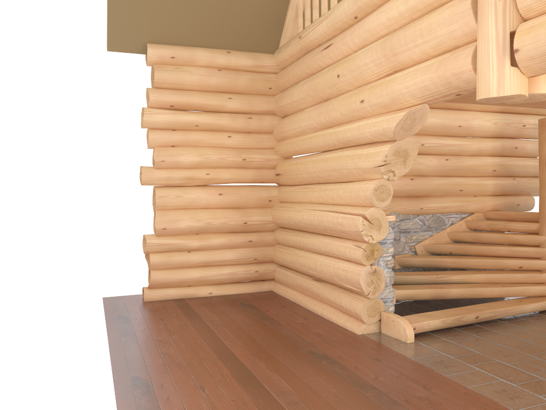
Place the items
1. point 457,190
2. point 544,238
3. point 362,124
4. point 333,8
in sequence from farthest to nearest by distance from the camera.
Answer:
point 457,190, point 544,238, point 333,8, point 362,124

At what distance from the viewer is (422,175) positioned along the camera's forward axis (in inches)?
311

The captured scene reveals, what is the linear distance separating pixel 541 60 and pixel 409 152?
87.3 inches

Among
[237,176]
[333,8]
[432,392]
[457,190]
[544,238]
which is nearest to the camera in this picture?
[432,392]

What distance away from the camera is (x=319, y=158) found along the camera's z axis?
7.26 meters

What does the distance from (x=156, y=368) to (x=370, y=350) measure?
2393 millimetres

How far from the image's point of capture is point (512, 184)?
851 cm

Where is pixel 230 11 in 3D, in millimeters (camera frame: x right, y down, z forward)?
(-724, -3292, 8117)

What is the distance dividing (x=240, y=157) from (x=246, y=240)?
1.50 m

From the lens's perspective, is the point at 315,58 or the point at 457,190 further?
the point at 457,190

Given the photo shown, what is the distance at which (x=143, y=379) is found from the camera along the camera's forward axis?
15.5 feet

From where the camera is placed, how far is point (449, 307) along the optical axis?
749cm

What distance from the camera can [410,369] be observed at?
16.1 ft

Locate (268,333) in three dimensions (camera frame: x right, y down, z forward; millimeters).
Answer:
(-57, 1669, 6233)

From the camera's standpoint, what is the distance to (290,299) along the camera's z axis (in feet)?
26.6

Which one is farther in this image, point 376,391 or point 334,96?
point 334,96

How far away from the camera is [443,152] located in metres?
8.05

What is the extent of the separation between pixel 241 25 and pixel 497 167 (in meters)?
5.12

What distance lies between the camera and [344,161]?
21.5 ft

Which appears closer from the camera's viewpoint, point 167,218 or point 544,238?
point 544,238

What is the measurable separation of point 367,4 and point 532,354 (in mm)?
4535

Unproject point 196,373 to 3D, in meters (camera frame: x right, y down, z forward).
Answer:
(-0.78, 1.71, 4.86)

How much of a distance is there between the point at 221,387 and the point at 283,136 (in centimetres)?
501
